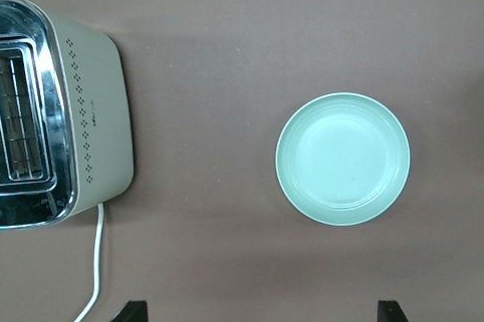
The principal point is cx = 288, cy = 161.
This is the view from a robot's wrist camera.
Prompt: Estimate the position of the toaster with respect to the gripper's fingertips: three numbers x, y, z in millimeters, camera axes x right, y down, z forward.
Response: (-247, -158, 247)

